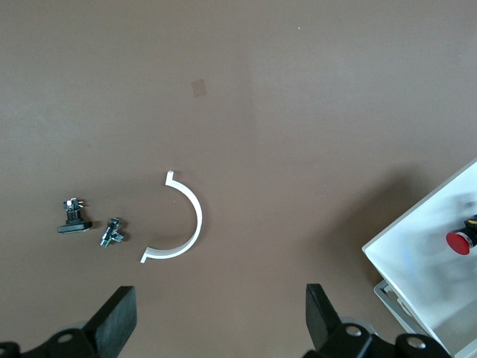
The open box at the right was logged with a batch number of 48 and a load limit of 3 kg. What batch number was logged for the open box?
Batch number 48
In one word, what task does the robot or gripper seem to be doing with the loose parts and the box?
Sorting
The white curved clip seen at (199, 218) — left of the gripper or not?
Yes
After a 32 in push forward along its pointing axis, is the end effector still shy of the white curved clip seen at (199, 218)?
No
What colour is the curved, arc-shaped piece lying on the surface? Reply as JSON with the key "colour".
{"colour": "white"}
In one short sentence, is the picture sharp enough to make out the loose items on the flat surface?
Yes, the loose items are reasonably clear.
